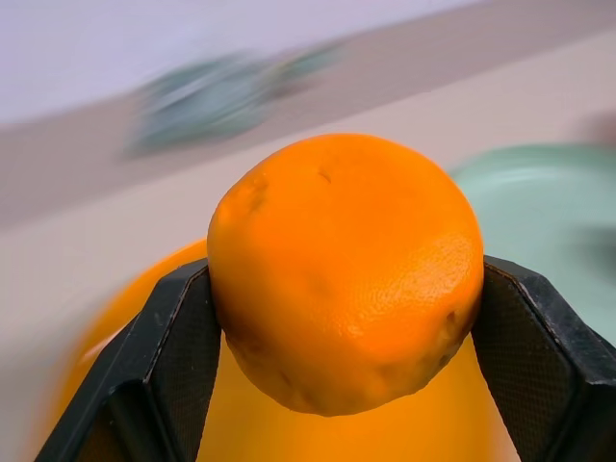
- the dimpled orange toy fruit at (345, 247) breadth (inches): 2.4
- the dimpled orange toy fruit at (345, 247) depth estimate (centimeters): 7.4
